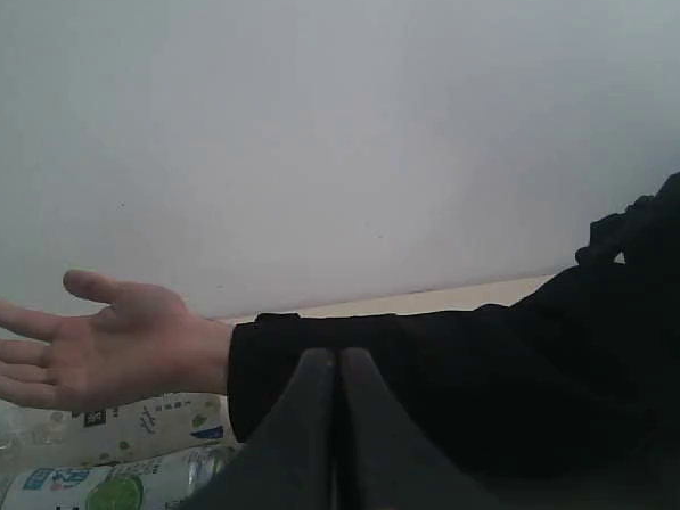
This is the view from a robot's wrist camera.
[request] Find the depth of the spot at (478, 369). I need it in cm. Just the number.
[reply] 33.8
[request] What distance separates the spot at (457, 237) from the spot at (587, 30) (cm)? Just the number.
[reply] 28.1
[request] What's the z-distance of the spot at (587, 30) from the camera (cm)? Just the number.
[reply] 64.2
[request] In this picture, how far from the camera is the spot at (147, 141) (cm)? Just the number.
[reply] 64.6
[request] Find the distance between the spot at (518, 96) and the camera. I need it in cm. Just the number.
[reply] 66.4
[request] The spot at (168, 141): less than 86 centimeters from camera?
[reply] yes
